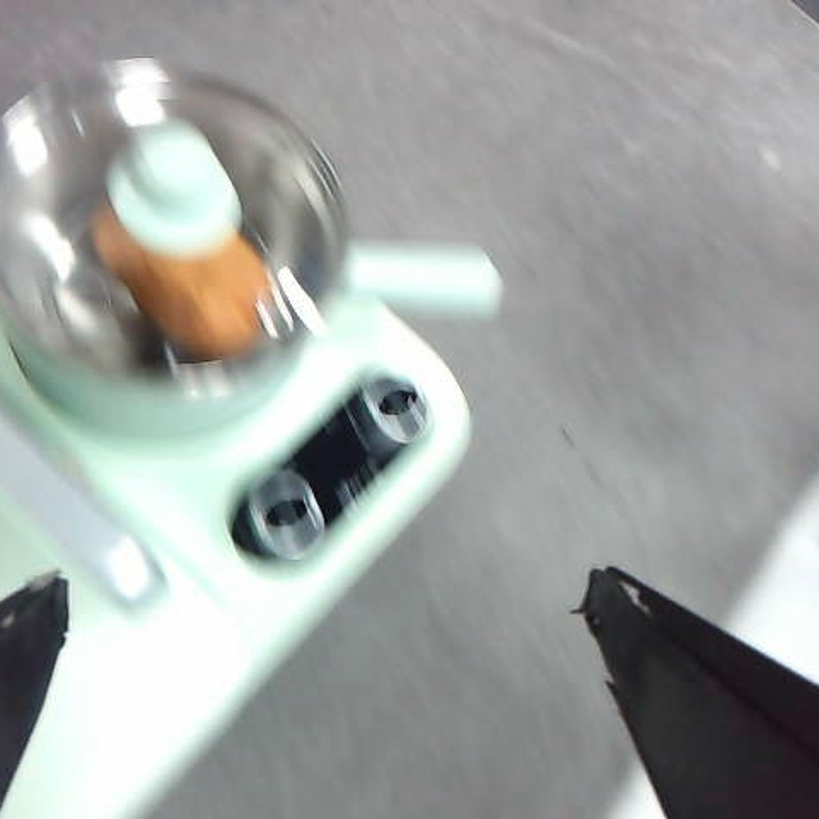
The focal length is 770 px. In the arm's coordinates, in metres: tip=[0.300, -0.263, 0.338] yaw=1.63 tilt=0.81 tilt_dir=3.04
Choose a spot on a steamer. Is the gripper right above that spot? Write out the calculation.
Steamer: at (139, 401)
Spot straight below the gripper: (235, 724)
Offset right in the picture ≈ -0.052 m
Offset up in the picture ≈ 0.113 m
Picture right, in the arm's axes = (cos(yaw), sin(yaw)) = (cos(1.63), sin(1.63)) = (-0.059, 0.998)
Picture up, in the arm's axes = (-sin(yaw), cos(yaw)) = (-0.998, -0.059)
Move = offset right * picture right + offset up * picture up = -0.052 * (-0.059, 0.998) + 0.113 * (-0.998, -0.059) = (-0.110, -0.059) m
Goal = tip + move = (0.300, -0.263) + (-0.110, -0.059) = (0.190, -0.322) m
Distance to move = sqrt((-0.110)^2 + (-0.059)^2) = 0.125 m
Lined up (within 0.02 m)? 0.125 >= 0.02, so no
